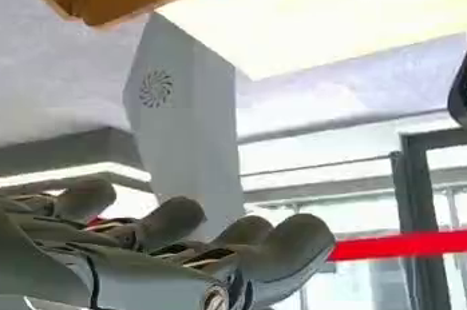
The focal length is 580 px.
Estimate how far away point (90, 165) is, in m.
3.550
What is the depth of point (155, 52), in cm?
143.0
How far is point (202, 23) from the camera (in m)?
0.513
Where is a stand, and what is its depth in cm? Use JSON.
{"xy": [181, 104], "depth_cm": 133.9}
